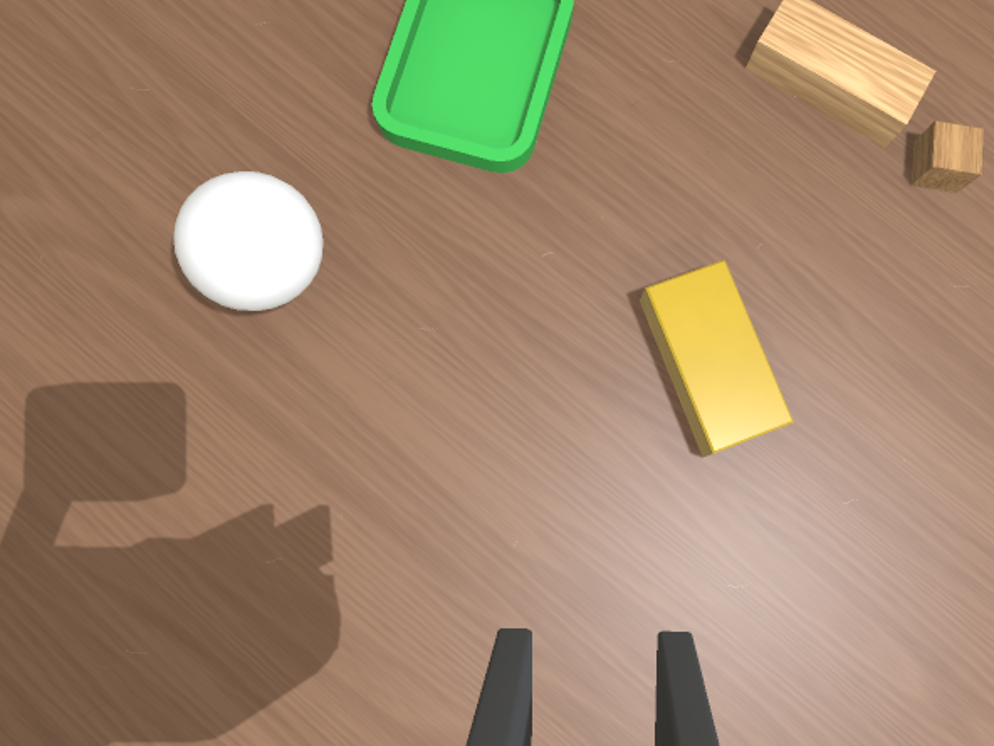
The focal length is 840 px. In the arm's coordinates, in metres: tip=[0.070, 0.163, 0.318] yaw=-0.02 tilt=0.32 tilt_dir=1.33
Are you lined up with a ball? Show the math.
Ball: pixel (247, 241)
Where the gripper would land: (549, 571)
Offset right in the picture ~ -0.140 m
Offset up in the picture ~ 0.144 m
Picture right, in the arm's axes = (cos(yaw), sin(yaw)) = (cos(-0.02), sin(-0.02)) = (1.000, -0.020)
Picture up, in the arm's axes = (-sin(yaw), cos(yaw)) = (0.020, 1.000)
Move = offset right * picture right + offset up * picture up = -0.140 * (1.000, -0.020) + 0.144 * (0.020, 1.000) = (-0.137, 0.147) m
Goal = tip + move = (0.070, 0.163) + (-0.137, 0.147) = (-0.067, 0.310) m
Distance to move = sqrt((-0.137)**2 + 0.147**2) = 0.201 m
Lined up (within 0.02 m)? 0.201 >= 0.02, so no
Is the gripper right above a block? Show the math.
Block: pixel (714, 358)
Where the gripper would land: (549, 571)
Offset right in the picture ~ 0.079 m
Offset up in the picture ~ 0.106 m
Picture right, in the arm's axes = (cos(yaw), sin(yaw)) = (cos(-0.02), sin(-0.02)) = (1.000, -0.020)
Picture up, in the arm's axes = (-sin(yaw), cos(yaw)) = (0.020, 1.000)
Move = offset right * picture right + offset up * picture up = 0.079 * (1.000, -0.020) + 0.106 * (0.020, 1.000) = (0.081, 0.104) m
Goal = tip + move = (0.070, 0.163) + (0.081, 0.104) = (0.151, 0.267) m
Distance to move = sqrt(0.081**2 + 0.104**2) = 0.132 m
Lined up (within 0.02 m)? 0.132 >= 0.02, so no
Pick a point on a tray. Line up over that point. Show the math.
Tray: pixel (474, 57)
Where the gripper would land: (549, 571)
Offset right in the picture ~ -0.050 m
Offset up in the picture ~ 0.276 m
Picture right, in the arm's axes = (cos(yaw), sin(yaw)) = (cos(-0.02), sin(-0.02)) = (1.000, -0.020)
Picture up, in the arm's axes = (-sin(yaw), cos(yaw)) = (0.020, 1.000)
Move = offset right * picture right + offset up * picture up = -0.050 * (1.000, -0.020) + 0.276 * (0.020, 1.000) = (-0.044, 0.277) m
Goal = tip + move = (0.070, 0.163) + (-0.044, 0.277) = (0.026, 0.440) m
Distance to move = sqrt((-0.044)**2 + 0.277**2) = 0.280 m
Lined up to begin with (within 0.02 m)? 0.280 >= 0.02, so no
